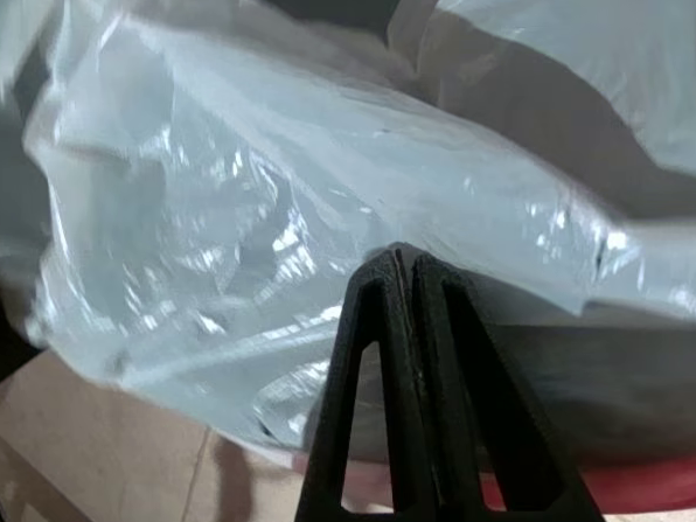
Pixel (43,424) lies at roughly 0.68 m from the camera.
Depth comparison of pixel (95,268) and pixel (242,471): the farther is pixel (242,471).
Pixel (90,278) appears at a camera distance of 0.16 m.
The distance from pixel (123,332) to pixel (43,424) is 0.59 m.
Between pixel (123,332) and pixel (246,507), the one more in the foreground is pixel (123,332).
